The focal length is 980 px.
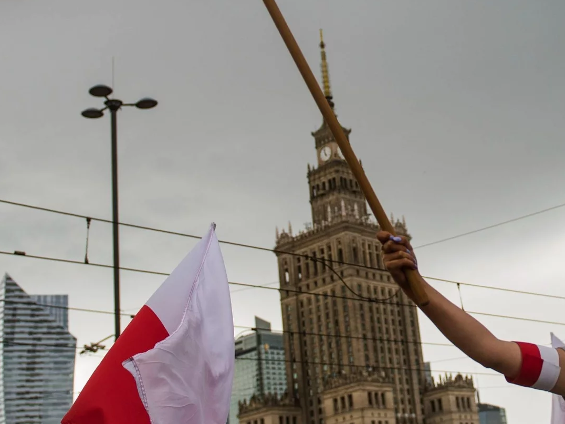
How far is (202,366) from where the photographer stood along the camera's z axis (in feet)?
23.1

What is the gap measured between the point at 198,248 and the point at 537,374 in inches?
187

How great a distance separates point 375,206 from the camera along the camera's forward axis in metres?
3.53

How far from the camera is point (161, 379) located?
259 inches

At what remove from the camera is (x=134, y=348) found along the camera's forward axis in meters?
7.05

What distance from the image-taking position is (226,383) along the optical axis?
706 cm

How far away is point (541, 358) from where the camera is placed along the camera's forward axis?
3404mm

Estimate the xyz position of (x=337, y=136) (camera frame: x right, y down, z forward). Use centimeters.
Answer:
(20, -27, 349)

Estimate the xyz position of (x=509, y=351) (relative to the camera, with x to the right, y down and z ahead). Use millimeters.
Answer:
(781, 475, 3379)

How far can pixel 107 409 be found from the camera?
6534 mm

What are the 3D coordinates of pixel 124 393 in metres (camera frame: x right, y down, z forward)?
(-1.03, 1.18, 6.62)

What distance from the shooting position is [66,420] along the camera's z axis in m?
6.49

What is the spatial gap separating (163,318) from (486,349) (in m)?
4.26

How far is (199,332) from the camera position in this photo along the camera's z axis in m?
7.23

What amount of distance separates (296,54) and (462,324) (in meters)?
1.12
